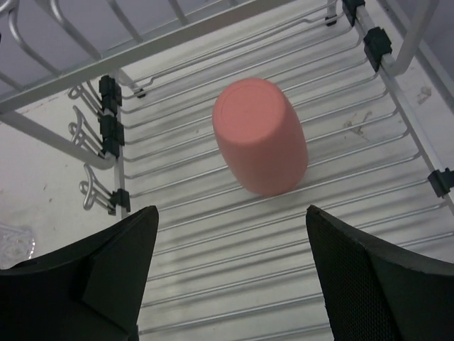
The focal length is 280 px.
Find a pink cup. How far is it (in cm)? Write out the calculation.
Location: (259, 135)
Edge pixels: (221, 152), (299, 122)
Apparent size = sqrt((299 - 221)^2 + (152 - 122)^2) = 84 px
True size ≈ 6.0 cm
Distance from the camera = focal length * true size / apparent size = 280 * 6.0 / 84 = 20.0 cm
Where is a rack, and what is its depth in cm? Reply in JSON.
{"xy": [232, 269], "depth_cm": 30.6}
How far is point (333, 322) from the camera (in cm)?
11.1
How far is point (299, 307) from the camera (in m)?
0.274
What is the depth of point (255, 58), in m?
0.392
